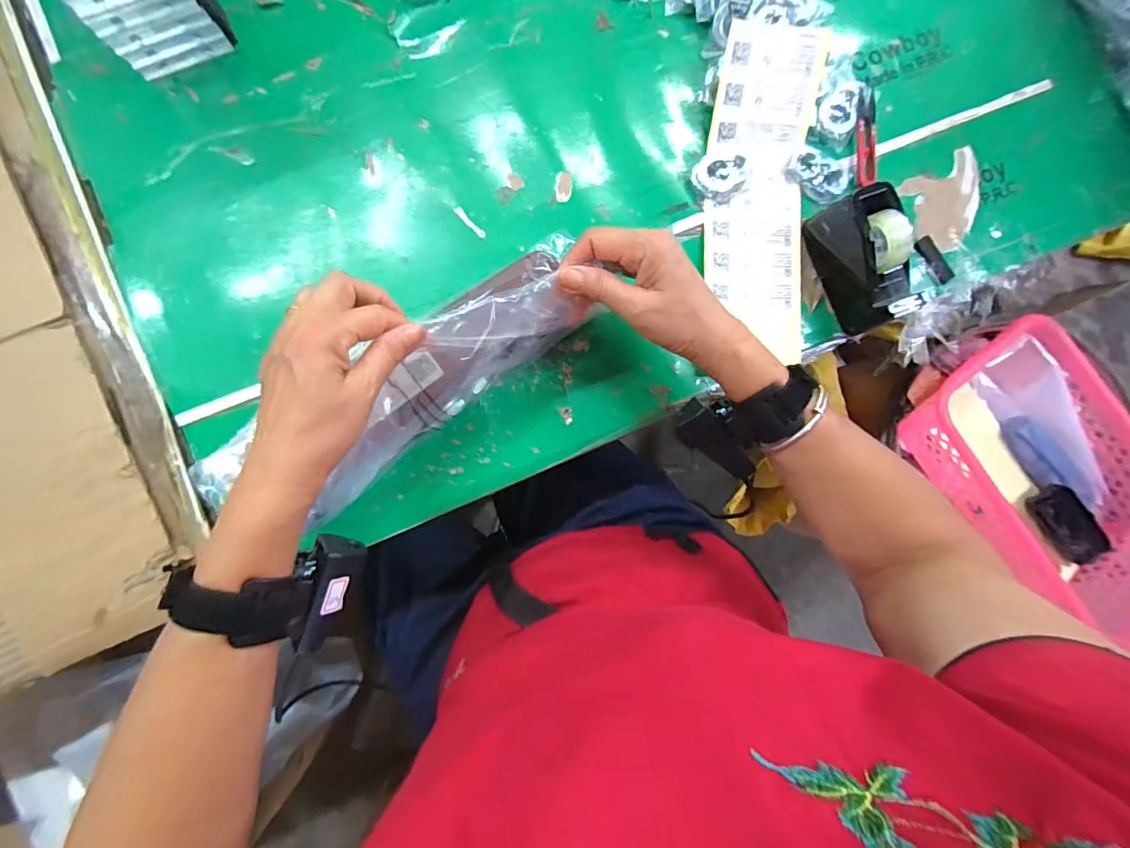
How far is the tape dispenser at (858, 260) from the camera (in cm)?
41.8
